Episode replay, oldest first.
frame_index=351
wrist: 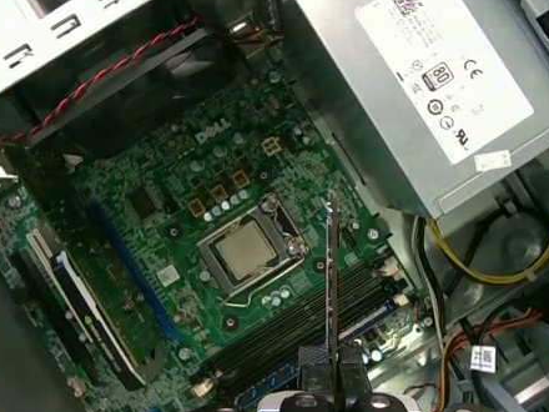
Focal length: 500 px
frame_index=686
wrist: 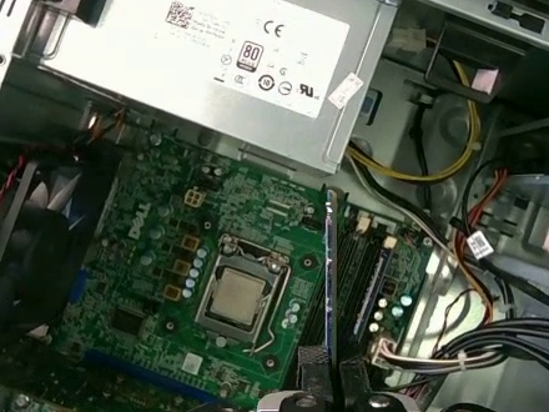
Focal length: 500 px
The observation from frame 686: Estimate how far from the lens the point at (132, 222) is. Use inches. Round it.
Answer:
The z-distance from the camera to the point at (132, 222) is 14 inches.
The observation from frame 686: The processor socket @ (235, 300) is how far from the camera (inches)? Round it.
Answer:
The depth of the processor socket @ (235, 300) is 14 inches.
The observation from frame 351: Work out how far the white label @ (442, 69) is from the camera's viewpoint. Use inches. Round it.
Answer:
The white label @ (442, 69) has a depth from the camera of 8 inches.
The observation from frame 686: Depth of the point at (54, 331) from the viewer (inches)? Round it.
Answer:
Along the camera's viewing axis, the point at (54, 331) is 14 inches out.
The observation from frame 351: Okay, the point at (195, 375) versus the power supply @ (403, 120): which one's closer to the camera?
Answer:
Comparing the point at (195, 375) and the power supply @ (403, 120), the smaller distance from the camera belongs to the power supply @ (403, 120).
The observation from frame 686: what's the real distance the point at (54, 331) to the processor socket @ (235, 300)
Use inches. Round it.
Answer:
The Euclidean distance from the point at (54, 331) to the processor socket @ (235, 300) measures 5 inches.
